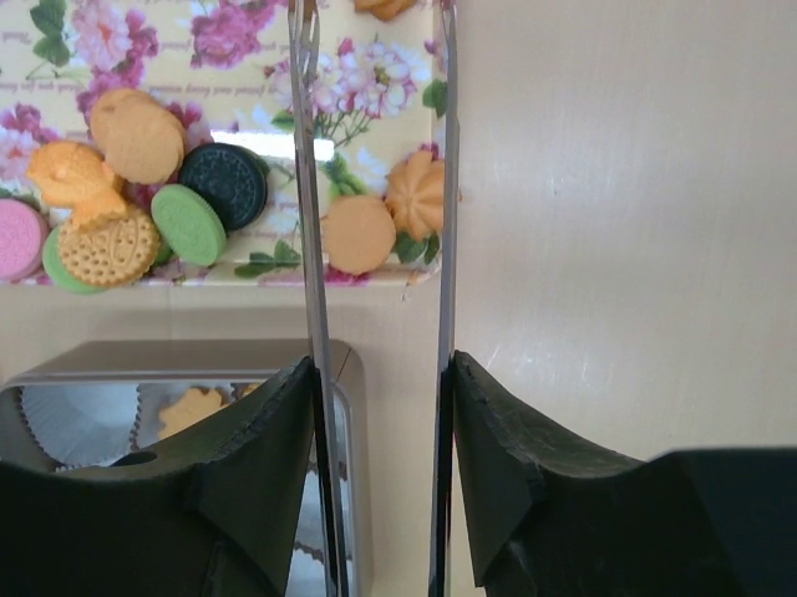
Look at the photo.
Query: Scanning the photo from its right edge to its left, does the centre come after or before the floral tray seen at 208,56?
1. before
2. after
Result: 1. before
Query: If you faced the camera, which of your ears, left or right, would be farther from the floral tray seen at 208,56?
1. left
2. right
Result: 1. left
